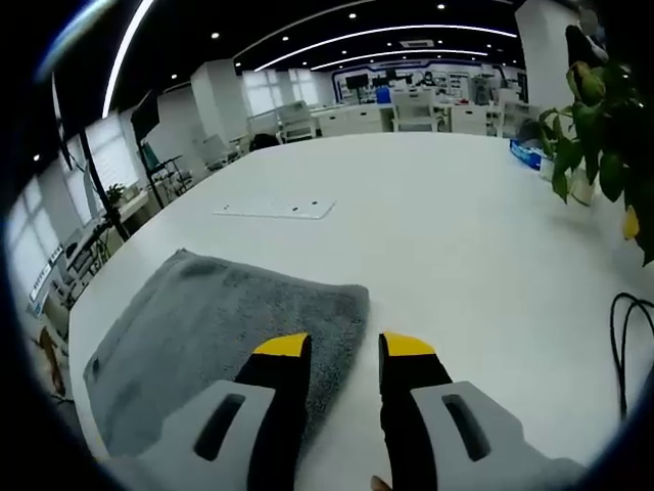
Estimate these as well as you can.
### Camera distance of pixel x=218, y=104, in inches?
~125 inches

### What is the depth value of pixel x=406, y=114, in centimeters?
~210 centimeters

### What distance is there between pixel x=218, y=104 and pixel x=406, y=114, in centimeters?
~353 centimeters

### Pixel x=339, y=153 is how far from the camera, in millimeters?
~589 millimeters

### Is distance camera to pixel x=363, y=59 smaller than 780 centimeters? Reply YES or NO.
YES

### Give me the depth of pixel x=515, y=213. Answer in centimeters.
~23 centimeters

